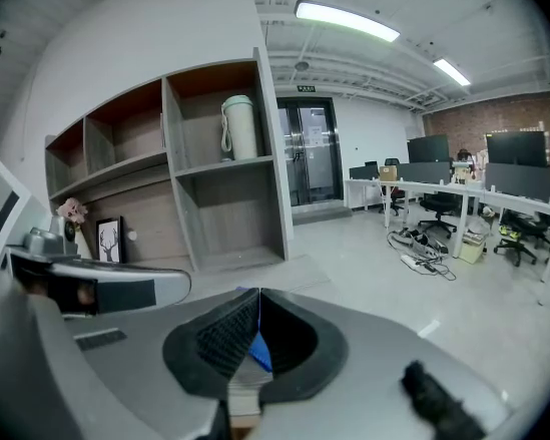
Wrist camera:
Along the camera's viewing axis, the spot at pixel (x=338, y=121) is 2.8 meters out.
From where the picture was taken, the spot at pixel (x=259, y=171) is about 0.5 meters away.
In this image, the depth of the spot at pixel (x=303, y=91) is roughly 2.1 meters.
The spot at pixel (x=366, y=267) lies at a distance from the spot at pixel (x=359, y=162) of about 2.6 meters.
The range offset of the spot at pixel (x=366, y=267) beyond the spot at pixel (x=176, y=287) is 1.3 meters.
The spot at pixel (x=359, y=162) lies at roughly 3.1 meters from the camera.
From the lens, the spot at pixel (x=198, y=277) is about 0.4 meters away.
